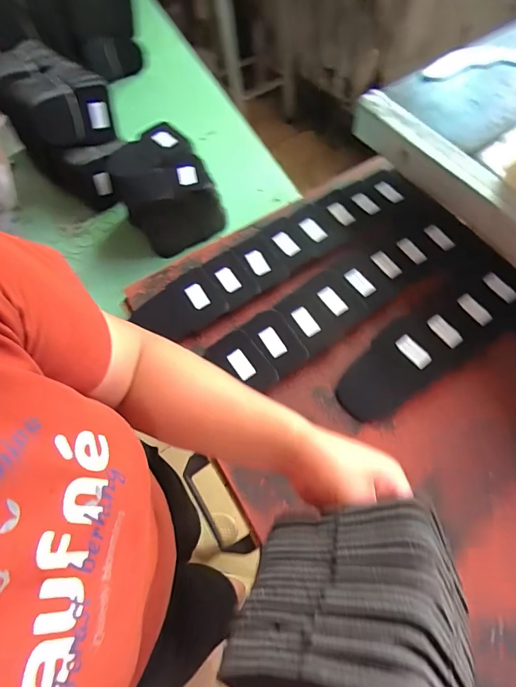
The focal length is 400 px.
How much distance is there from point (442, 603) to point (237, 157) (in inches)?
32.77

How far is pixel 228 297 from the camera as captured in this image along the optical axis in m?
0.59

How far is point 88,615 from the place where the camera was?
0.802 feet

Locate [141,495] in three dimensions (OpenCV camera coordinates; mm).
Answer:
(-88, 115, 303)

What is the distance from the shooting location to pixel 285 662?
0.757ft

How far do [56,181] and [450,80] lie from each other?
0.72 m

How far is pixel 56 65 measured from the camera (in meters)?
0.75

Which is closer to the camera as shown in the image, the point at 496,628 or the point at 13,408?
the point at 13,408

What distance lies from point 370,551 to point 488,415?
1.070 ft

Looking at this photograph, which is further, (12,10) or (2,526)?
(12,10)

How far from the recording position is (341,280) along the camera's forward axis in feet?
1.92

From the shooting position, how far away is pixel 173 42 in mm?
1008

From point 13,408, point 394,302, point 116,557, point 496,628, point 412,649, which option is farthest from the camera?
point 394,302

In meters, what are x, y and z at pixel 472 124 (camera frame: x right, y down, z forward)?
(0.297, -0.303, 0.562)

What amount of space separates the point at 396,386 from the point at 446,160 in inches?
11.87

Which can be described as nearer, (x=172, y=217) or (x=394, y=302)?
(x=394, y=302)

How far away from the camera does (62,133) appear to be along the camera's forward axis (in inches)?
29.28

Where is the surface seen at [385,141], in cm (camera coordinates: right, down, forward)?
(18.2, -28.8, 57.8)

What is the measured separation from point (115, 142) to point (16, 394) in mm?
674

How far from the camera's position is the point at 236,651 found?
25.6 centimetres

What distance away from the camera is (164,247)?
74.4cm

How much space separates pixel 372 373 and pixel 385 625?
34.5 cm

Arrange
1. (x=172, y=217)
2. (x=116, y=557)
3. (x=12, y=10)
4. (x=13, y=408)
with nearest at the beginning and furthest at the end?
(x=13, y=408) → (x=116, y=557) → (x=172, y=217) → (x=12, y=10)
